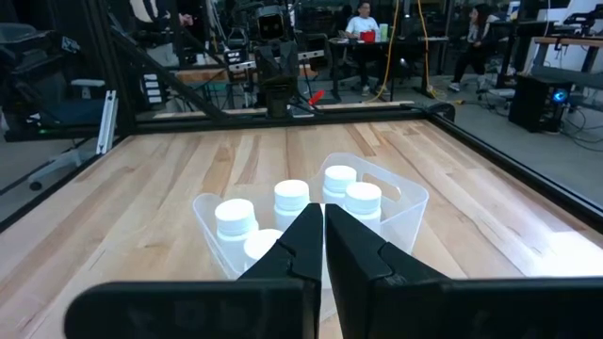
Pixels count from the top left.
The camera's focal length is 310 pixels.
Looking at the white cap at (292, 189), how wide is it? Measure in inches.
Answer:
The true width of the white cap at (292, 189) is 1.3 inches.
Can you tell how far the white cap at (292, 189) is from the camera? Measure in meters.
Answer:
The distance between the lens and the white cap at (292, 189) is 0.317 meters.
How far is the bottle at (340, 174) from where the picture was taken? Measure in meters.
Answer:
Along the camera's viewing axis, the bottle at (340, 174) is 0.334 meters out.
